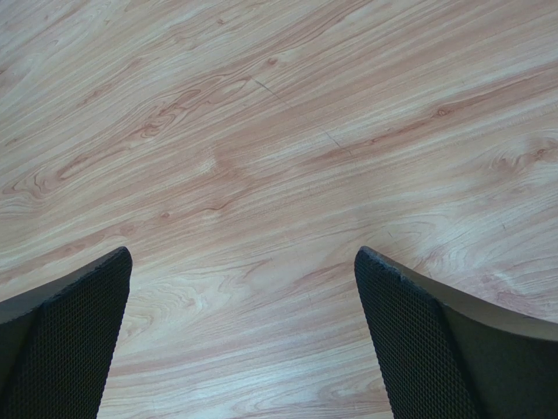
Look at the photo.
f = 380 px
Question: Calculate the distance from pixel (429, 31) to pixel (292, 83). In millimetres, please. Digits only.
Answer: 119

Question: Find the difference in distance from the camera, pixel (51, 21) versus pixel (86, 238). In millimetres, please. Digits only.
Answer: 91

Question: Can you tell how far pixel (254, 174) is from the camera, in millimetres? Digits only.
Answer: 344

